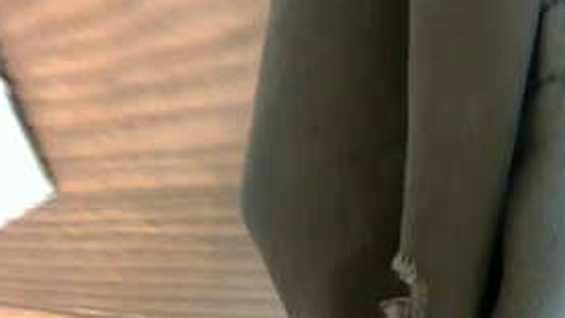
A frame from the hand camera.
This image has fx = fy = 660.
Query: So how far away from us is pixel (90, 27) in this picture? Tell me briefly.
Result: Roughly 21.6 cm from the viewpoint.
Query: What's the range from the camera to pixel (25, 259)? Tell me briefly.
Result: The camera is 23.7 cm from pixel (25, 259).
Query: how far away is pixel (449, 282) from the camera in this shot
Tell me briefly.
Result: Looks like 7.6 cm.
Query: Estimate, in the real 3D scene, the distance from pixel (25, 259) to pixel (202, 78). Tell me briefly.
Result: Just about 8.6 cm.
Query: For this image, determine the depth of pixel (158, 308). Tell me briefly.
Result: The depth is 22.8 cm.
